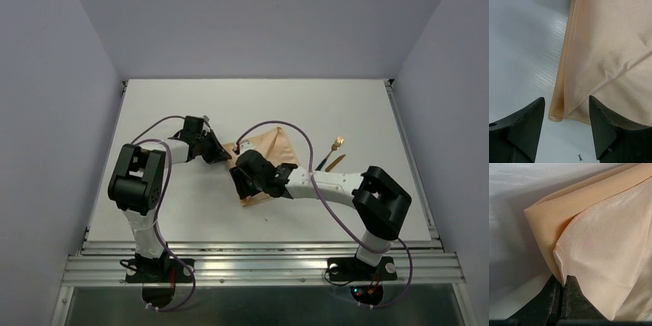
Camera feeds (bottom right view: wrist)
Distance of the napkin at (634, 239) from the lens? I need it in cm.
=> 20.1 cm.
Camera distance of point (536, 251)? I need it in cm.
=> 14.5 cm.
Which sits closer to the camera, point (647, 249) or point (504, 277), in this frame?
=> Point (504, 277).
